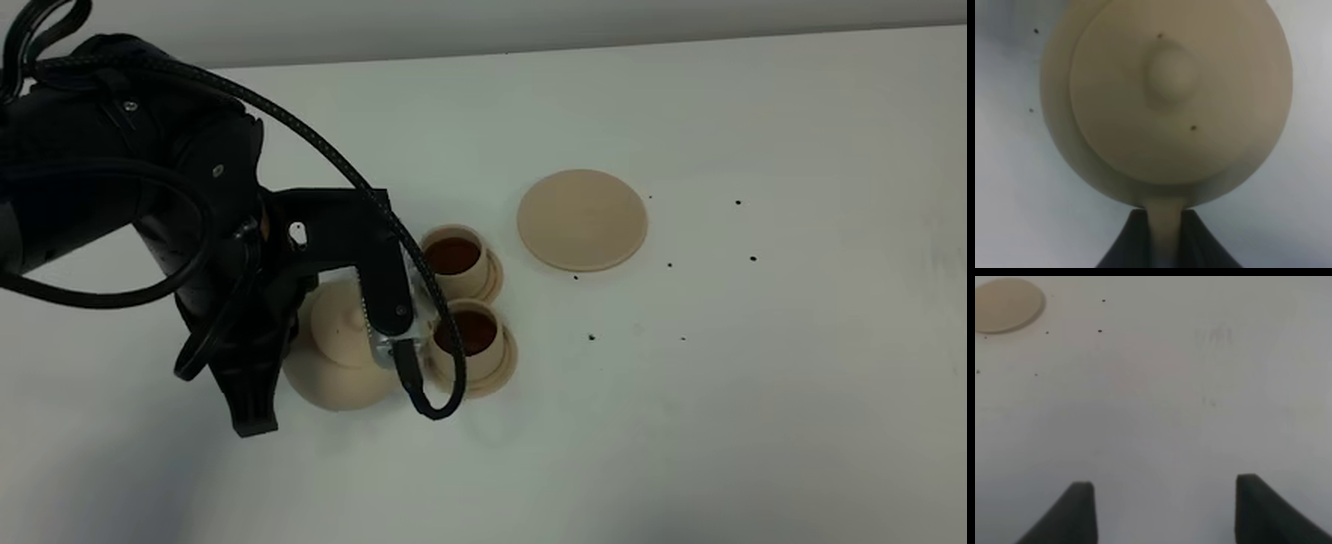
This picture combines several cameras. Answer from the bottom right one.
1. How far ahead of the fingertips is the saucer @ (x=1002, y=305), measured along the gripper's pointing direction in inches? Roughly is fine. Reply in plain English.
Measured along the approach axis, the fingertips are short of the saucer @ (x=1002, y=305) by 12 in.
2. distance left right from fingers to the saucer @ (x=1002, y=305) in inches? Roughly is fine. Reply in plain English.
In the left-right direction, the saucer @ (x=1002, y=305) is displaced from the claw by 7 in left.
